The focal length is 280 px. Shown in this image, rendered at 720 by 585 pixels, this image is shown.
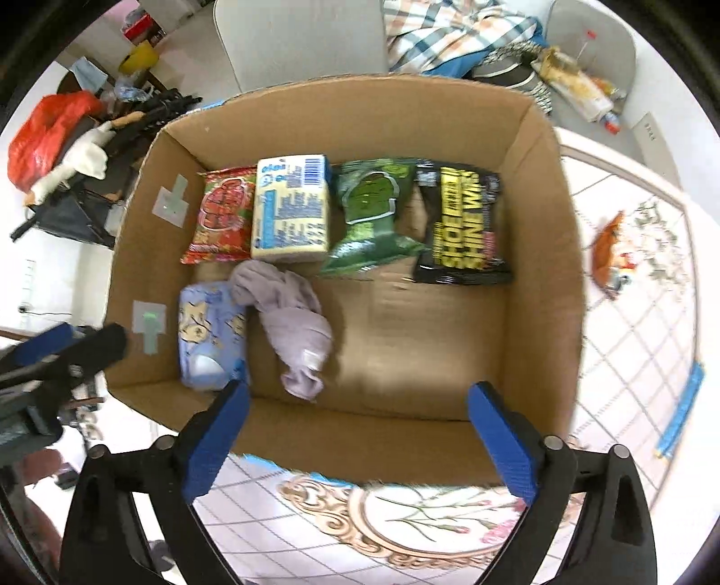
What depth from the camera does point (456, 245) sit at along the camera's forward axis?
0.20 metres

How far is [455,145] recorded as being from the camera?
0.20 m

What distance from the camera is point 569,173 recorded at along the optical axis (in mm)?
212

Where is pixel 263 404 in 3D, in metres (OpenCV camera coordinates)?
(-0.078, 0.084, 0.212)

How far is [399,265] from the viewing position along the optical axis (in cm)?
22.1

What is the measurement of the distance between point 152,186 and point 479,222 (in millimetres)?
285

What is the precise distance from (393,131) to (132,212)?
232mm

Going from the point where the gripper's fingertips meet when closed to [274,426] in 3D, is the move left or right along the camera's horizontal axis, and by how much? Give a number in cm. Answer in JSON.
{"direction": "left", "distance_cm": 5.7}

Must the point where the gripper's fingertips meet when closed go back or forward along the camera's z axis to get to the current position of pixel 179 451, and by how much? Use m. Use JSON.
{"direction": "back", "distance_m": 0.068}

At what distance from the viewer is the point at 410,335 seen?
21.7 cm

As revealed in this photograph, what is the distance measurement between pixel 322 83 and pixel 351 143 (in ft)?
0.22

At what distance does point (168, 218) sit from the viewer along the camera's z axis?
0.21m

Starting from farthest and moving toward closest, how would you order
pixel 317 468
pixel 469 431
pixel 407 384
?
pixel 407 384 → pixel 469 431 → pixel 317 468

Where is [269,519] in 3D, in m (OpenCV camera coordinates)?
(-0.098, 0.241, 0.229)

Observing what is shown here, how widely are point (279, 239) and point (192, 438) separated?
0.16m

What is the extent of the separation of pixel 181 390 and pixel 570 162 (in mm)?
465

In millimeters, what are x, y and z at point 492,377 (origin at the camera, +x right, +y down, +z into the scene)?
(112, 60, 204)

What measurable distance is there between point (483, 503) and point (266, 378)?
0.24m

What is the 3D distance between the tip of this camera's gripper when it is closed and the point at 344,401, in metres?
0.10

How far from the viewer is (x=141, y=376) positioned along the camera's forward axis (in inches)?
7.48

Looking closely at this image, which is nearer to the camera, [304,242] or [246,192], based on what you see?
[304,242]

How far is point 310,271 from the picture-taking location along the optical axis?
0.23 metres

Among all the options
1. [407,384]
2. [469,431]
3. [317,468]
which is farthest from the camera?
[407,384]

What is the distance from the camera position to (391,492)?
21.5 centimetres

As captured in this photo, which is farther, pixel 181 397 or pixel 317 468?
pixel 181 397

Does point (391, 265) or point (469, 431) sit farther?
point (391, 265)

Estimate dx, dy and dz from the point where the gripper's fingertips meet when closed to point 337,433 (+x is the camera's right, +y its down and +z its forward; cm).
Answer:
(-1.4, 4.9, 4.1)
